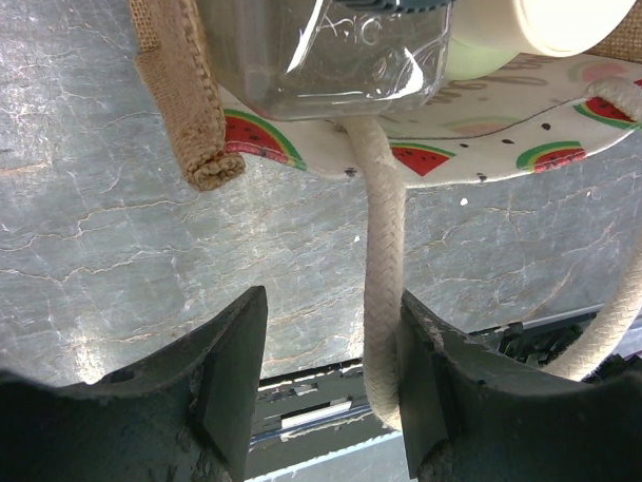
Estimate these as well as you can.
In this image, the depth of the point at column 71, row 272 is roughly 9 inches.
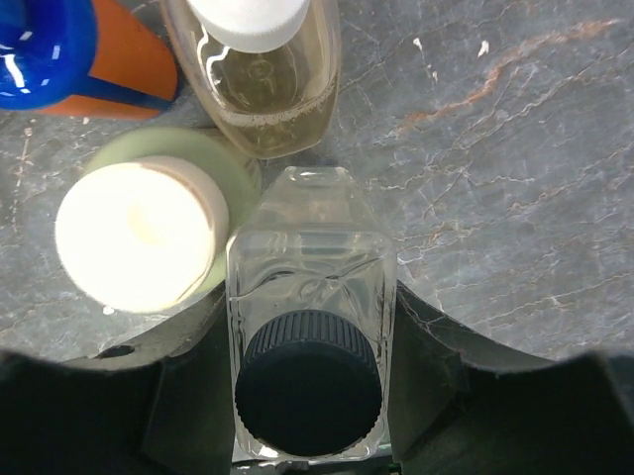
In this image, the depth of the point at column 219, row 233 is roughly 5 inches.
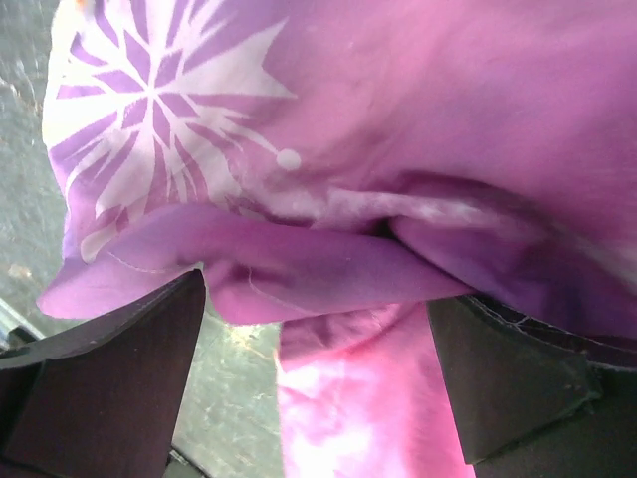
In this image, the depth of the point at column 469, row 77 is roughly 4 inches.
